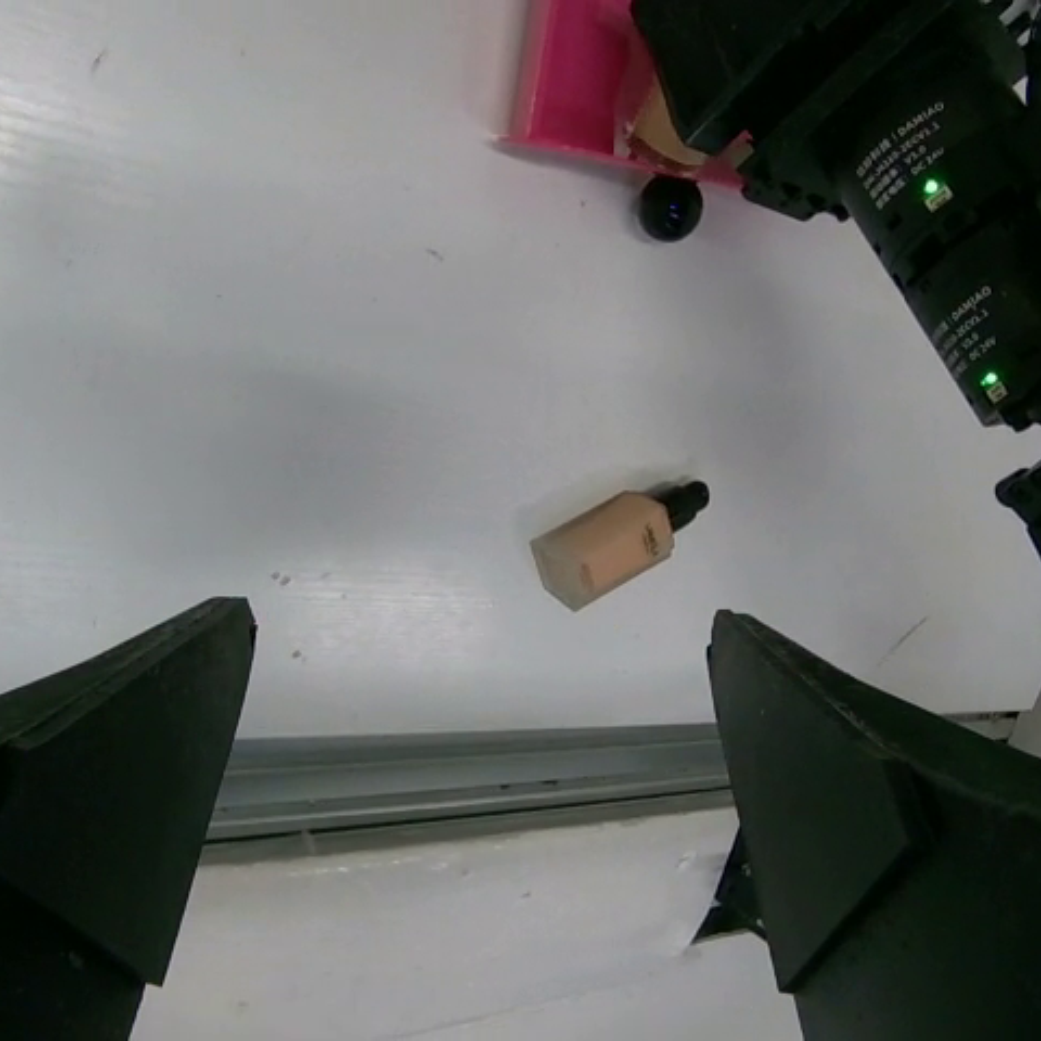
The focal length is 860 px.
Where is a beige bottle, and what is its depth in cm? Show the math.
Location: (619, 541)
Endpoints: (542, 582), (708, 492)
Apparent size = sqrt((708 - 542)**2 + (582 - 492)**2) = 189 px
Real size ~ 10.4 cm
Distance from the camera = focal length * real size / apparent size = 860 * 10.4 / 189 = 47.3 cm
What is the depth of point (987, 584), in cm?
66.6
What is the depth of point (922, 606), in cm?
63.3
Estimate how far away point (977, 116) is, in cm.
24.0
